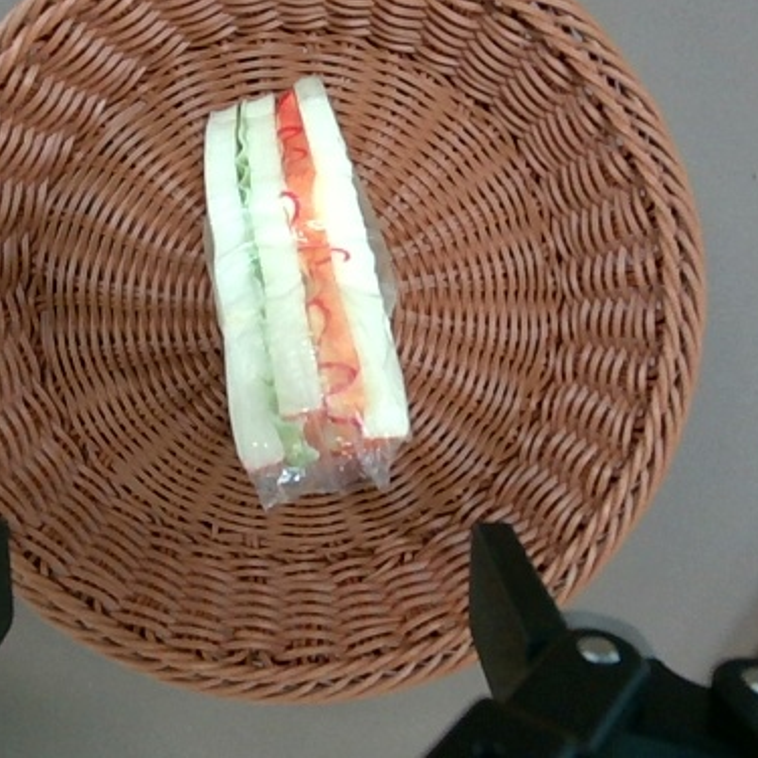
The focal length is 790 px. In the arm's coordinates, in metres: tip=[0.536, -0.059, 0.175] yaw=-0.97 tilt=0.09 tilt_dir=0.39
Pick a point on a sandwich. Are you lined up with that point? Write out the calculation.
Sandwich: at (302, 294)
Going straight down, the gripper lands at: (254, 472)
Error right in the image ≈ 0.013 m
Error up in the image ≈ 0.044 m
Image right, in the arm's axes = (cos(yaw), sin(yaw)) = (cos(-0.97), sin(-0.97)) = (0.565, -0.825)
Image up, in the arm's axes = (-sin(yaw), cos(yaw)) = (0.825, 0.565)
Move = error right × image right + error up × image up = 0.013 × (0.565, -0.825) + 0.044 × (0.825, 0.565) = (0.044, 0.014) m
Goal = tip + move = (0.536, -0.059) + (0.044, 0.014) = (0.580, -0.045) m
Distance to move = √(0.044² + 0.014²) = 0.046 m
Lined up (within 0.02 m)? 0.046 ≥ 0.02, so no
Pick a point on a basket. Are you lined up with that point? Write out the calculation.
Basket: at (59, 170)
Going straight down, the gripper lands at: (254, 472)
Error right in the image ≈ -0.081 m
Error up in the image ≈ 0.087 m
Image right, in the arm's axes = (cos(yaw), sin(yaw)) = (cos(-0.97), sin(-0.97)) = (0.565, -0.825)
Image up, in the arm's axes = (-sin(yaw), cos(yaw)) = (0.825, 0.565)
Move = error right × image right + error up × image up = -0.081 × (0.565, -0.825) + 0.087 × (0.825, 0.565) = (0.026, 0.116) m
Goal = tip + move = (0.536, -0.059) + (0.026, 0.116) = (0.562, 0.057) m
Distance to move = √(0.026² + 0.116²) = 0.119 m
Lined up (within 0.02 m)? 0.119 ≥ 0.02, so no
